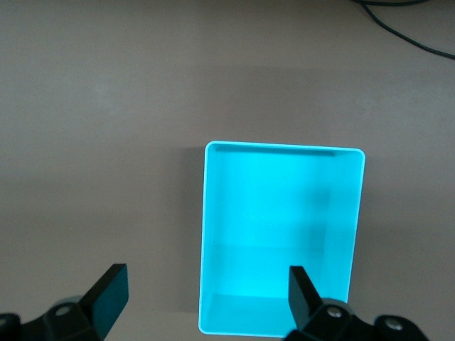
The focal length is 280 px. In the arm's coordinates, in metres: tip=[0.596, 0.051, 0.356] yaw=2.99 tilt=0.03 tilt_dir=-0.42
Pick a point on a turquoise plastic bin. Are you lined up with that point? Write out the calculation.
Turquoise plastic bin: at (281, 202)
Going straight down, the gripper lands at: (226, 182)
Offset right in the picture ≈ 0.104 m
Offset up in the picture ≈ -0.039 m
Picture right, in the arm's axes = (cos(yaw), sin(yaw)) = (cos(2.99), sin(2.99)) = (-0.989, 0.151)
Picture up, in the arm's axes = (-sin(yaw), cos(yaw)) = (-0.151, -0.989)
Move = offset right · picture right + offset up · picture up = 0.104 · (-0.989, 0.151) + (-0.039) · (-0.151, -0.989) = (-0.097, 0.054) m
New position = tip + move = (0.596, 0.051) + (-0.097, 0.054) = (0.499, 0.105) m
Distance to move = √((-0.097)² + 0.054²) = 0.111 m
Lined up (within 0.02 m)? 0.111 ≥ 0.02, so no
